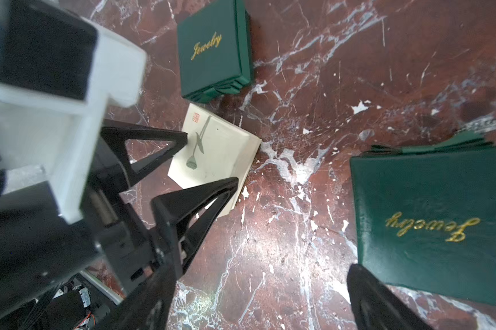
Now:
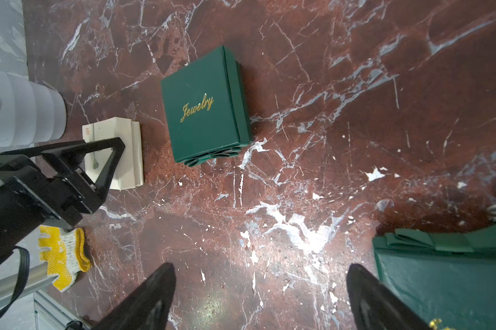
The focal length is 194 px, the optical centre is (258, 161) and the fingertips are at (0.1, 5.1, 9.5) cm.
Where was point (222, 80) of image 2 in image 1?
[231, 19]
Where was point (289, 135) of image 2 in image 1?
[287, 76]
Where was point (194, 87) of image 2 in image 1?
[205, 27]
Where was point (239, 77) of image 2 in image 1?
[247, 23]
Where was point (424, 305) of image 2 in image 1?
[388, 202]
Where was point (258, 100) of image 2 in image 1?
[262, 46]
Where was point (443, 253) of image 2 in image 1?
[408, 154]
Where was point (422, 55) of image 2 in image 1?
out of view
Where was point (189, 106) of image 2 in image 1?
[199, 45]
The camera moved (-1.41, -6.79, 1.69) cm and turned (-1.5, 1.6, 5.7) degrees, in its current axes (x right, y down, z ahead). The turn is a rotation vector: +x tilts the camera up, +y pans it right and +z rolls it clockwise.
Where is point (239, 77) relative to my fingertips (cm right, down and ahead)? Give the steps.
Match in image 1: (247, 23)
Lens distortion: small
Without the rotation = (247, 23) rotated by (1.5, -1.6, -5.7) degrees = (227, 17)
Disparity in y = 17 − 77 = -60 px
Pixels from centre = 17 − 161 = -144 px
Depth = (focal length × move down − pixels from centre × move ahead) / disparity = (194 × (-6.79) − (-144) × 1.69) / (-60) = (-1317.26 − (-243.36)) / (-60) = -1073.9 / (-60) = 17.9 cm
Right of the camera ≈ -1.8 cm
Down from the camera ≈ -7.2 cm
Offset = (right, down, depth) − fingertips = (-1.8, -7.2, 17.9) − (0.1, 5.1, 9.5) = (-1.9, -12.3, 8.4) cm
Between the fingers? no
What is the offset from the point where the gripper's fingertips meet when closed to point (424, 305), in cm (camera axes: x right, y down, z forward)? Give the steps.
Match in image 1: (388, 202)
Lens distortion: small
Without the rotation = (388, 202) rotated by (1.5, -1.6, -5.7) degrees = (383, 184)
Disparity in y = 184 − 305 = -121 px
Pixels from centre = 184 − 161 = 23 px
Depth = (focal length × move down − pixels from centre × move ahead) / disparity = (194 × (-6.79) − 23 × 1.69) / (-121) = (-1317.26 − 38.87) / (-121) = -1356.13 / (-121) = 11.2 cm
Right of the camera ≈ 9.6 cm
Down from the camera ≈ 7.8 cm
Offset = (right, down, depth) − fingertips = (9.6, 7.8, 11.2) − (0.1, 5.1, 9.5) = (9.5, 2.7, 1.7) cm
Between the fingers? no
